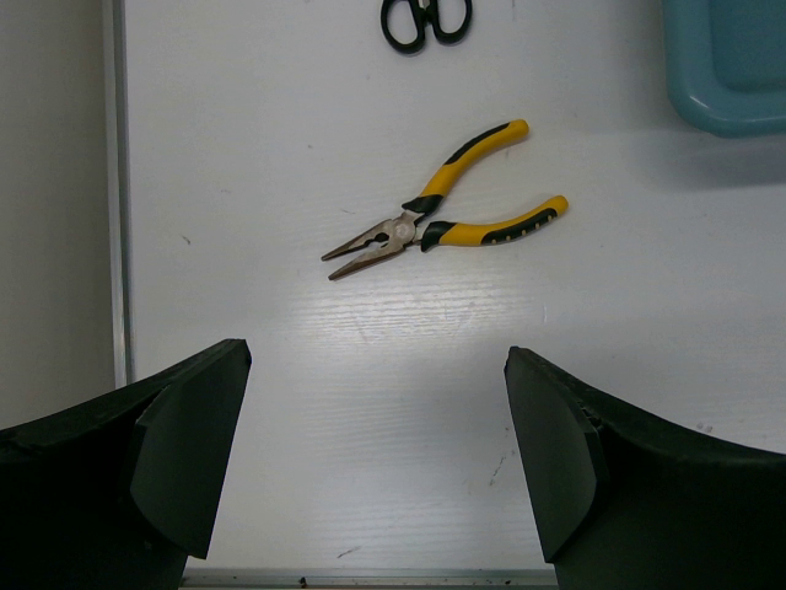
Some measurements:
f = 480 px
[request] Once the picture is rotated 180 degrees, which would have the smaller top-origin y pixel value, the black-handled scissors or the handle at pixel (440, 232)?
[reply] the handle
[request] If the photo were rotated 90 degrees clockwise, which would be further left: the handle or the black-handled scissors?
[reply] the handle
